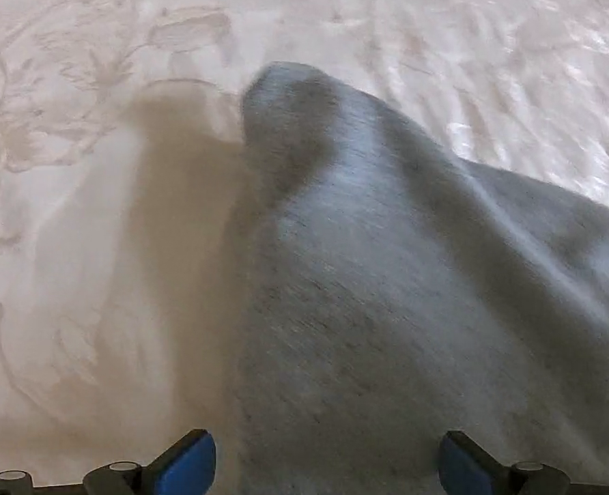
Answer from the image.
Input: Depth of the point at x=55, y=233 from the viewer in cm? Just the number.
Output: 19.2
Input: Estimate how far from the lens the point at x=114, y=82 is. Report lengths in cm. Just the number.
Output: 23.0
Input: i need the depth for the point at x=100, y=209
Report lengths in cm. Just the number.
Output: 20.1
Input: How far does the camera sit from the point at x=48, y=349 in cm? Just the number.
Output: 16.8
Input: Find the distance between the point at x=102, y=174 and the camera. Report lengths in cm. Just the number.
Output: 21.0
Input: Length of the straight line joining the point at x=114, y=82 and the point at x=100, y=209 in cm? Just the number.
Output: 7.2
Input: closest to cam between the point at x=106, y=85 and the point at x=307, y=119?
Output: point at x=307, y=119
